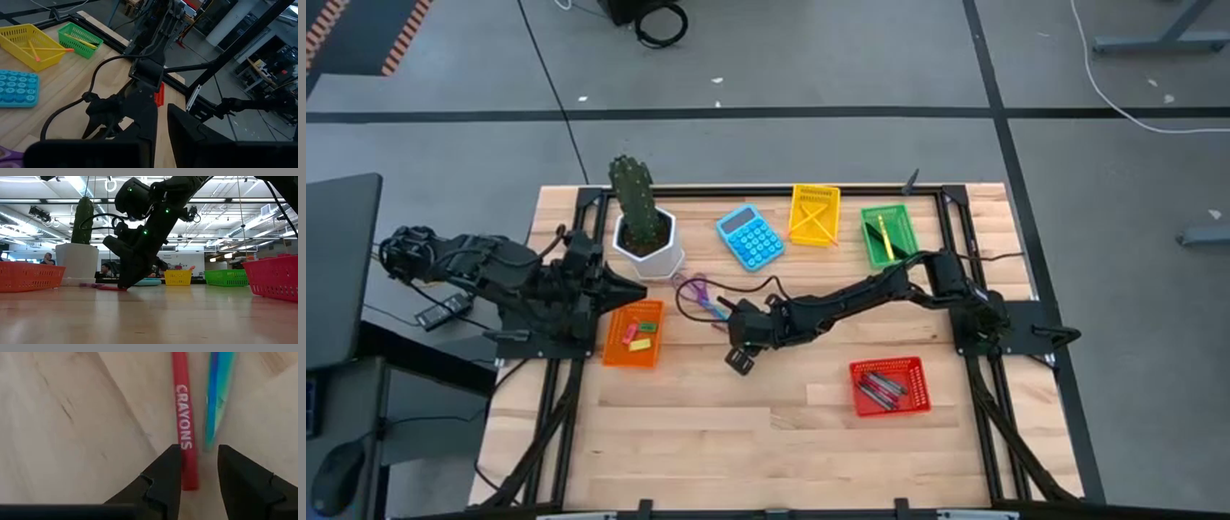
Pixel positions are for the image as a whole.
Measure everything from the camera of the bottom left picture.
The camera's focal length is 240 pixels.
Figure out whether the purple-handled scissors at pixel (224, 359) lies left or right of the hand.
Pretty sure it's right.
